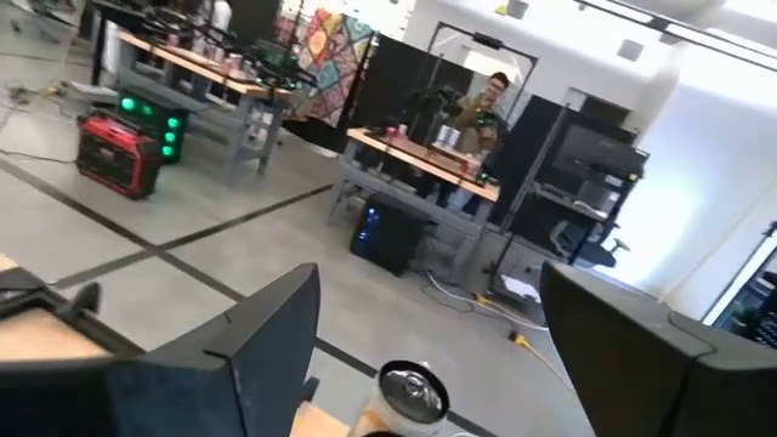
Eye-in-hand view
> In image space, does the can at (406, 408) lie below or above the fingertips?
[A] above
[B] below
B
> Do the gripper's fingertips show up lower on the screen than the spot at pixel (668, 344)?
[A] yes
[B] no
B
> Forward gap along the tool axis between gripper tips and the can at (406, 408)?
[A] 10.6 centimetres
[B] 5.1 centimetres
A
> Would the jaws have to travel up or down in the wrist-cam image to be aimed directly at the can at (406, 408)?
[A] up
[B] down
B
